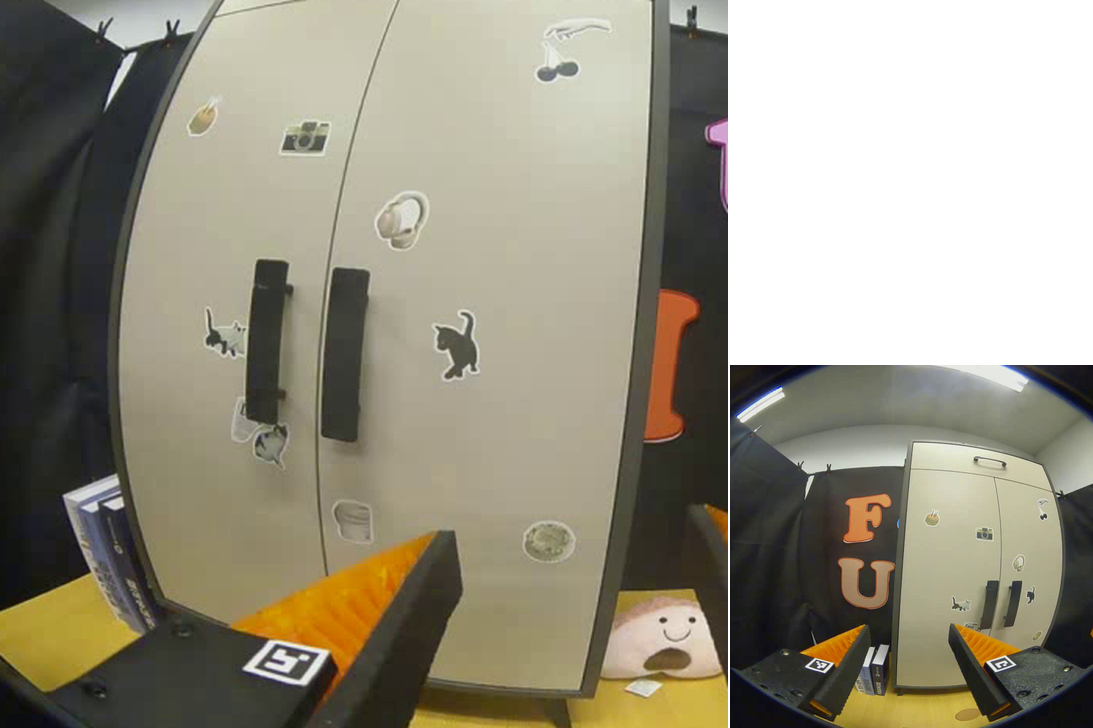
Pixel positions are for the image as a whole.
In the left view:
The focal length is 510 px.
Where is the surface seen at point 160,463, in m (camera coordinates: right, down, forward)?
(-0.238, 0.125, 0.521)

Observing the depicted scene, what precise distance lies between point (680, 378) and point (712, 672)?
0.610 m

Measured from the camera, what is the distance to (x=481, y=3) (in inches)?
14.95

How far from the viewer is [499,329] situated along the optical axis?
38.6 centimetres

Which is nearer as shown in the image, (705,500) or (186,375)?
(186,375)

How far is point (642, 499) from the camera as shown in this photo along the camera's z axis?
2.692 ft

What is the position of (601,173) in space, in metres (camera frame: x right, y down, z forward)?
(0.189, -0.183, 0.355)

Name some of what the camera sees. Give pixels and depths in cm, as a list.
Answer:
- small pink plush toy [663, 642]: 51.3 cm

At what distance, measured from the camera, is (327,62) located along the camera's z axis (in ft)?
1.414

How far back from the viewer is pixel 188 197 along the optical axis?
0.485 m

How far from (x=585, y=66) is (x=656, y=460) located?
78.5 cm

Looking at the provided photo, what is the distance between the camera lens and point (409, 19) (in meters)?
0.404

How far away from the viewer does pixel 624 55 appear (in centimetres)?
34.0

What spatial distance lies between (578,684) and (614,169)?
604 mm

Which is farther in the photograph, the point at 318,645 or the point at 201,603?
the point at 201,603

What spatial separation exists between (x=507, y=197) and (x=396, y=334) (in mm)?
158

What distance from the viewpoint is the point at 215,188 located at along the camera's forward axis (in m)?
0.471

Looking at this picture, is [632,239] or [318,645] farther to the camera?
[632,239]
